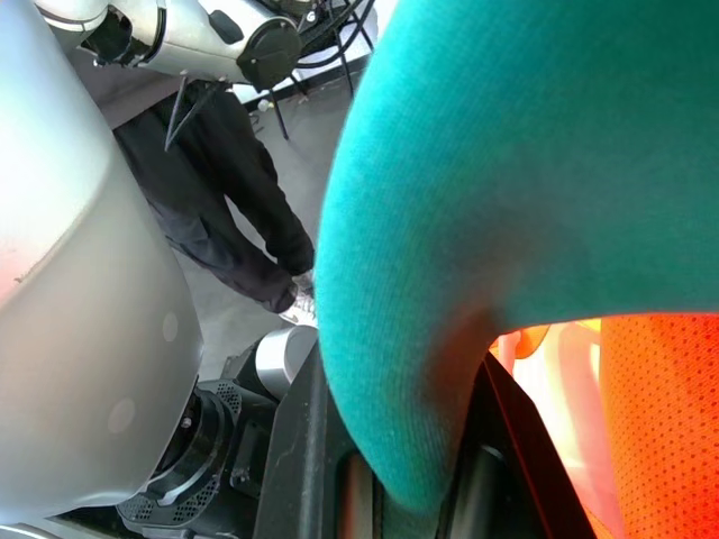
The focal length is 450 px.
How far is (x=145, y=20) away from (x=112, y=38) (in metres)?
0.027

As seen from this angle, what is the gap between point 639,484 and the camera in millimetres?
236

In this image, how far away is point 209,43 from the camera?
1.067ft

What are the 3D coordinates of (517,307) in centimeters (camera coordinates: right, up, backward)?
(2.4, -0.6, -6.4)

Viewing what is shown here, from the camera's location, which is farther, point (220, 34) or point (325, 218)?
point (220, 34)

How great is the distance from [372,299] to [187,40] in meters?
0.331

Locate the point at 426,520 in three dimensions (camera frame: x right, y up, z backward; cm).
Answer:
(1.0, -3.6, -6.2)

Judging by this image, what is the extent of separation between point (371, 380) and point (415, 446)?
1.2cm

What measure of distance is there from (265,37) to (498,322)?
1.169 feet

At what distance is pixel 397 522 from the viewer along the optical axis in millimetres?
62

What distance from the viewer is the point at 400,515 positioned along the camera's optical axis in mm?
62

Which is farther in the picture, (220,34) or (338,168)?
(220,34)

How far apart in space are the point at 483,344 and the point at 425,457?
18mm

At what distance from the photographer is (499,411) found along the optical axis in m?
0.064

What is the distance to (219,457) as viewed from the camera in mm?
220

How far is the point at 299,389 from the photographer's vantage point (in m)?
0.067

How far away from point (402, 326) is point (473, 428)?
0.021 metres

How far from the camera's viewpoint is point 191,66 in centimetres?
32.8

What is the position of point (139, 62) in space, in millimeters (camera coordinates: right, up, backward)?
(-147, 143, -302)

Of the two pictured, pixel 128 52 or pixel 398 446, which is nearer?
pixel 398 446

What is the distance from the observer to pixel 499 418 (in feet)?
0.207
